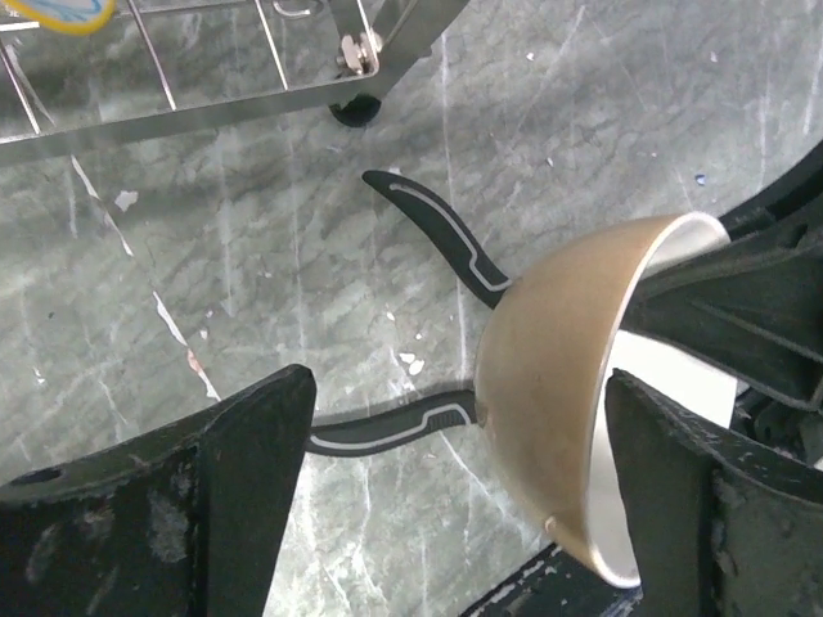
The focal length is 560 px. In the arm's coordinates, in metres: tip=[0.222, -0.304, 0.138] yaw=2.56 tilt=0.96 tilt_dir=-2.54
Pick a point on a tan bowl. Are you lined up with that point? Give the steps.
Tan bowl: pixel (556, 346)
Going straight down, the gripper lands at: (343, 342)
Offset right in the picture ≈ 0.019 m
Offset up in the picture ≈ 0.009 m
Picture right, in the arm's axes = (cos(yaw), sin(yaw)) = (cos(2.56), sin(2.56)) = (-0.836, 0.549)
Picture up, in the arm's axes = (-sin(yaw), cos(yaw)) = (-0.549, -0.836)
Move = offset right · picture right + offset up · picture up = 0.019 · (-0.836, 0.549) + 0.009 · (-0.549, -0.836) = (-0.021, 0.003) m
Goal = tip + move = (0.222, -0.304) + (-0.021, 0.003) = (0.201, -0.301) m
Length of the move = √((-0.021)² + 0.003²) = 0.021 m
Lined up (within 0.02 m)? 0.021 ≥ 0.02, so no
